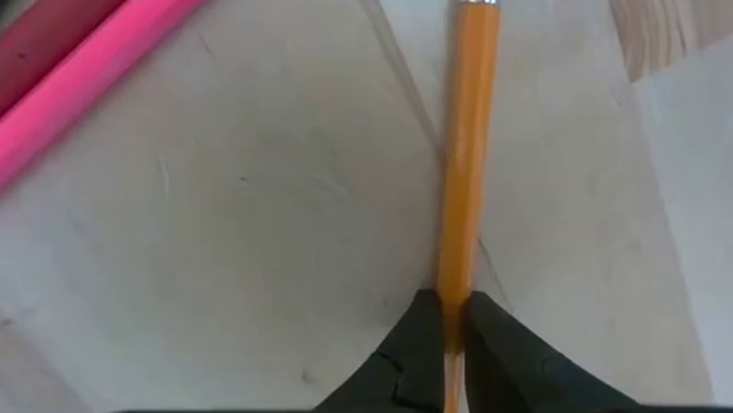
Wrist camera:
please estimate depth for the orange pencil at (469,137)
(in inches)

3.6

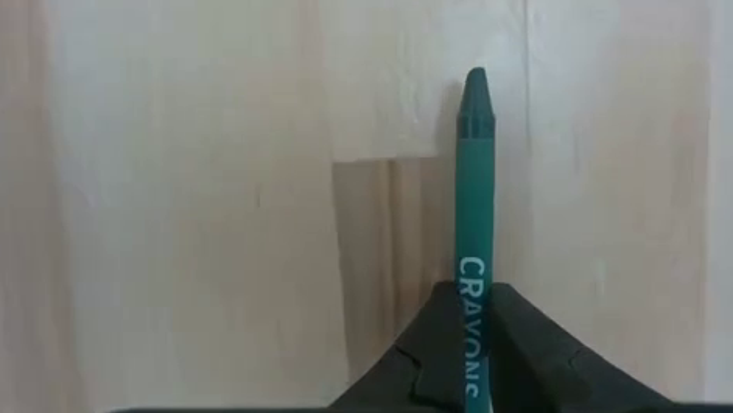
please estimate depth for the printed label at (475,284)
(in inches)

4.0

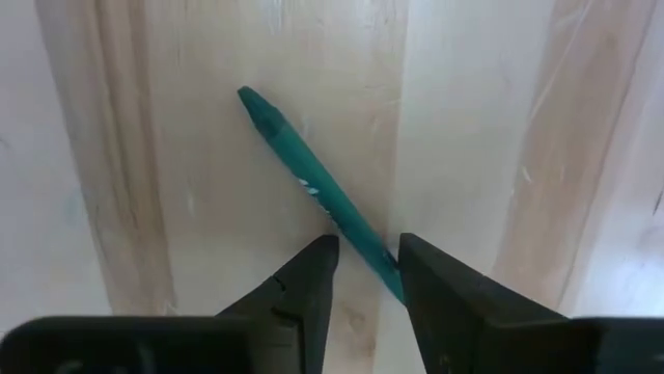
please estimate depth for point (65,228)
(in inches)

3.4

